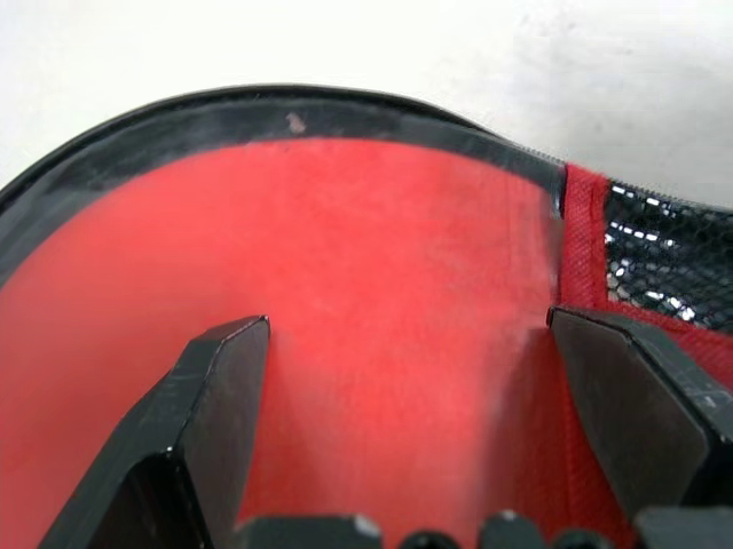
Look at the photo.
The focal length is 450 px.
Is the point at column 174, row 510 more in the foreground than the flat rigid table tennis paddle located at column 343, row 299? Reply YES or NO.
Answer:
YES
